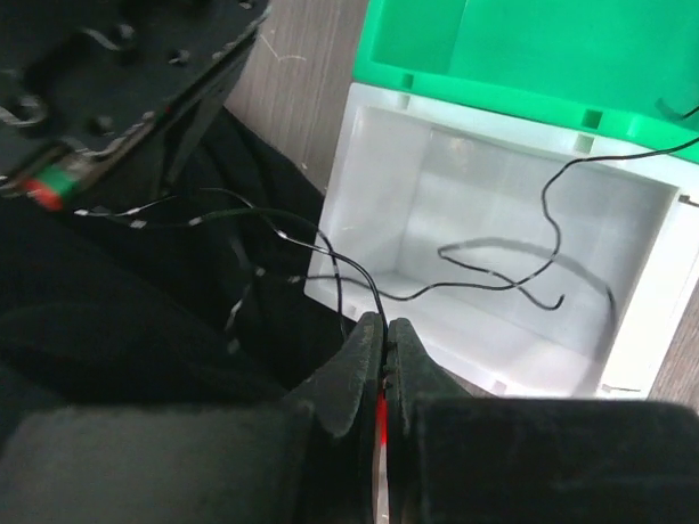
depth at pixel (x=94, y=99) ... 8.9cm.
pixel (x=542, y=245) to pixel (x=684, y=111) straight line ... 9.7cm.
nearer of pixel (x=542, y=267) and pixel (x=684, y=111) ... Pixel (x=684, y=111).
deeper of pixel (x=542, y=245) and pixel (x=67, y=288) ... Pixel (x=542, y=245).
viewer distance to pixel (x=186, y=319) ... 25.7cm.
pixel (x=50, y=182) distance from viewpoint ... 8.9cm.
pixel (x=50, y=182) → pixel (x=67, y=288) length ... 14.7cm.
